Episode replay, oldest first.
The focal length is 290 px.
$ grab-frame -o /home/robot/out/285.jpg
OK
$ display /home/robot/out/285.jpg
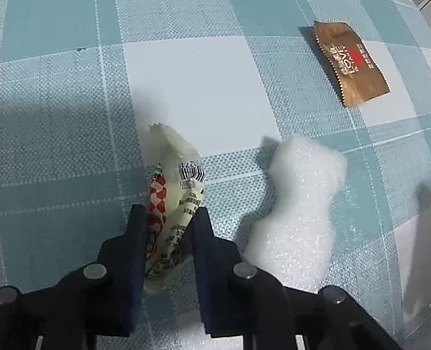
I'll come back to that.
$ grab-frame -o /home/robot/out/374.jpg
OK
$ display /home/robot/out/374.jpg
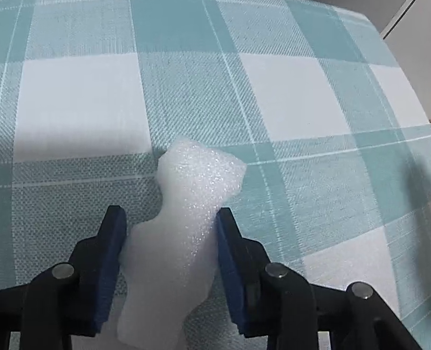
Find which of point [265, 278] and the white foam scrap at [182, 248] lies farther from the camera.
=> the white foam scrap at [182, 248]
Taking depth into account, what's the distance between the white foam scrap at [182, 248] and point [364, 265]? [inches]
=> 4.8 inches
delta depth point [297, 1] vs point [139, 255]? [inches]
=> 5.1 inches
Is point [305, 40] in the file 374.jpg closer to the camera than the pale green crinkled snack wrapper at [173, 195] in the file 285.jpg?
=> no
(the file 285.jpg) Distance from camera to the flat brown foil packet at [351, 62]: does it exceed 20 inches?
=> no
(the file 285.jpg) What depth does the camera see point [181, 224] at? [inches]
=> 4.4 inches
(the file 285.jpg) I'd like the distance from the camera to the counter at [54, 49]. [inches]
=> 5.0 inches
